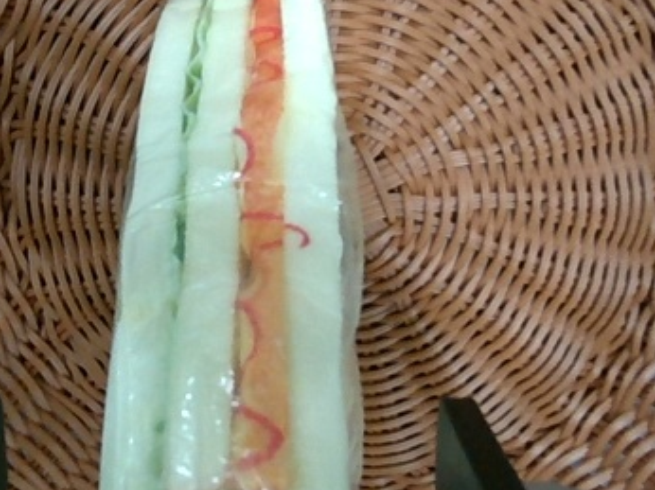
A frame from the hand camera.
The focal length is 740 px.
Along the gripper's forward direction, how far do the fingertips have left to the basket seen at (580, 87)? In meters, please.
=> 0.073 meters
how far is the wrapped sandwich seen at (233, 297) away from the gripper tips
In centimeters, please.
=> 2.9 centimeters
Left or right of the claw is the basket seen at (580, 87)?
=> Right
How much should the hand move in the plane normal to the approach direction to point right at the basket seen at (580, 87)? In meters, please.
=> Right by 0.104 meters, up by 0.067 meters
